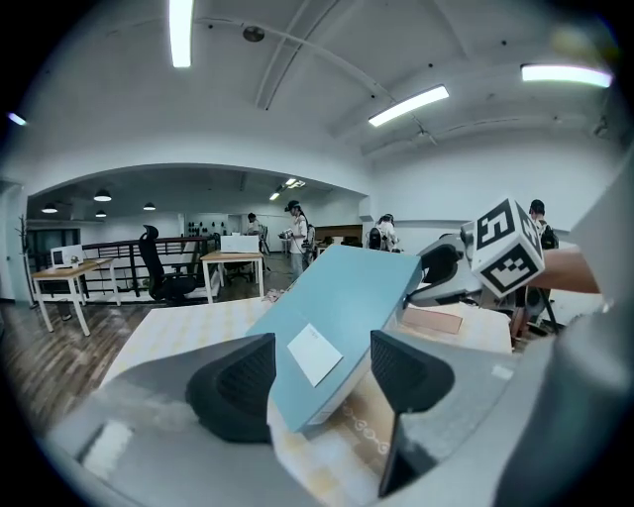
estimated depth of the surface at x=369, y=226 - 366.4 centimetres
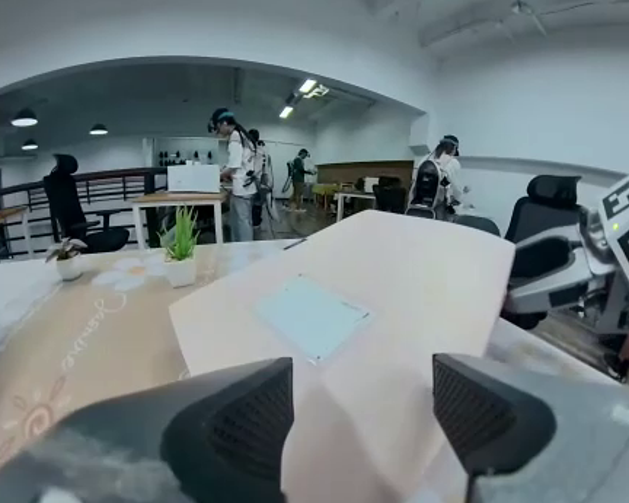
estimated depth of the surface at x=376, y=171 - 409.1 centimetres
